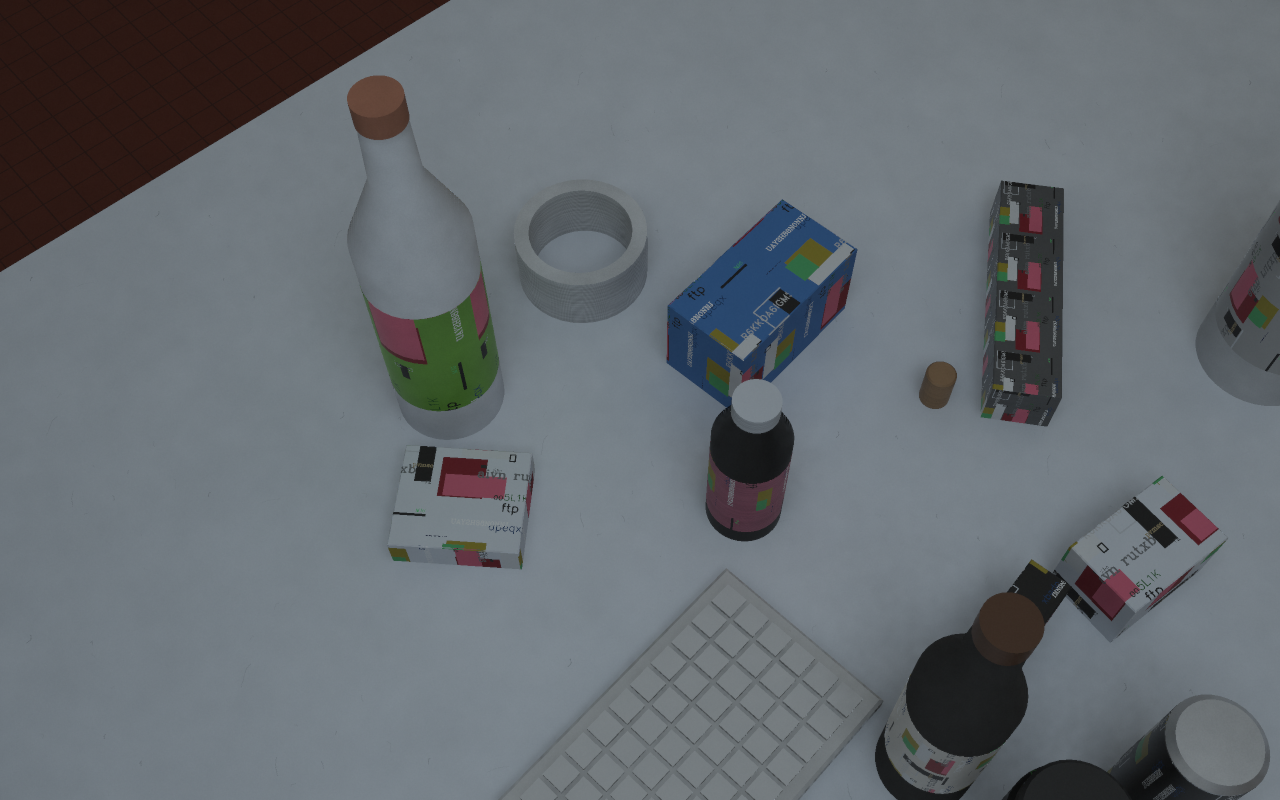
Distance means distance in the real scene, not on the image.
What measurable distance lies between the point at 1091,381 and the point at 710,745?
39.0 cm

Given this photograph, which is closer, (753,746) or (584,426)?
(753,746)

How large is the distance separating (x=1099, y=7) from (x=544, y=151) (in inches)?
19.78

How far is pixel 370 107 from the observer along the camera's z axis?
68.4cm

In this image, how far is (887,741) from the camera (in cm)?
76.6

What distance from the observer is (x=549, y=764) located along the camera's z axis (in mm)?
795

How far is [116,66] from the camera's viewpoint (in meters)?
2.013

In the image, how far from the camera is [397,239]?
75.0cm

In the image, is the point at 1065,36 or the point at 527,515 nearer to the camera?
the point at 527,515

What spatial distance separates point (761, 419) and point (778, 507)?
0.113 m

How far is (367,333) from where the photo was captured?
97.4 centimetres

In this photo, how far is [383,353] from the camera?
2.832 feet

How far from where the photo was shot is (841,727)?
805 millimetres

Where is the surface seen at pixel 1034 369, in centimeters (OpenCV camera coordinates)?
(27.1, -2.1, 90.6)

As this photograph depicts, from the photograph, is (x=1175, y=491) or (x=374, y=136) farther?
(x=1175, y=491)

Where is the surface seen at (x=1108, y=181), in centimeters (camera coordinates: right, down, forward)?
(37.1, -17.3, 104.2)

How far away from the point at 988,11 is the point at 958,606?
1.828 ft

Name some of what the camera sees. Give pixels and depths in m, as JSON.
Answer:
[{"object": "bottle", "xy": [749, 462], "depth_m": 0.796}]
